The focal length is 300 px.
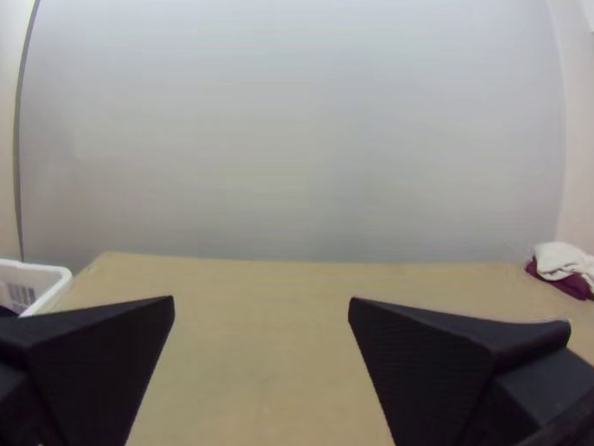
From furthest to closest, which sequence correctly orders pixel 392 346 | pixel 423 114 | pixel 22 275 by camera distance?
pixel 423 114 > pixel 22 275 > pixel 392 346

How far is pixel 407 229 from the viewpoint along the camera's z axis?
753 millimetres

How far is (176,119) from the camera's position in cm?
59.1

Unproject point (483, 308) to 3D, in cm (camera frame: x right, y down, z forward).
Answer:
(31.3, 13.6, 40.8)

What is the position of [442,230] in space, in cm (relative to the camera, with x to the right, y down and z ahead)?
(41.4, 2.0, 77.6)

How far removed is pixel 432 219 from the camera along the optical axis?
762 millimetres

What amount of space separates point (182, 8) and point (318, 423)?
0.789 m

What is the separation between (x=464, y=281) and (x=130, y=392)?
0.594 meters

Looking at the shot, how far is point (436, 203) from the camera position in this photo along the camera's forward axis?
0.753 m

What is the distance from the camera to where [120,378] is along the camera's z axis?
62mm

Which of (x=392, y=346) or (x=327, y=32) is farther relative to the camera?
(x=327, y=32)

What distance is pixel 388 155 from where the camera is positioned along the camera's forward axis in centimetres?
69.8

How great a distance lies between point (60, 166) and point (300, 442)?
760 millimetres

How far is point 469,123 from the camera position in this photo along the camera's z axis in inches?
28.31

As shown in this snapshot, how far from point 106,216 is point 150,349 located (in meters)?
0.665

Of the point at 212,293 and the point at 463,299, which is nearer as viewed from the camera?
the point at 212,293

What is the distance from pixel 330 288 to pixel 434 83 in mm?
612

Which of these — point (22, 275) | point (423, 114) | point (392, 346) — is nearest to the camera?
point (392, 346)

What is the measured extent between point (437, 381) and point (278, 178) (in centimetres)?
62.6

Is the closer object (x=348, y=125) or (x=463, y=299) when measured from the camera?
(x=463, y=299)

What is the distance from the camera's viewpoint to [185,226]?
25.46 inches

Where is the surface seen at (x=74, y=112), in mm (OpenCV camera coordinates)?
(-524, -275, 534)

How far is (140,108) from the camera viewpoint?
568 millimetres
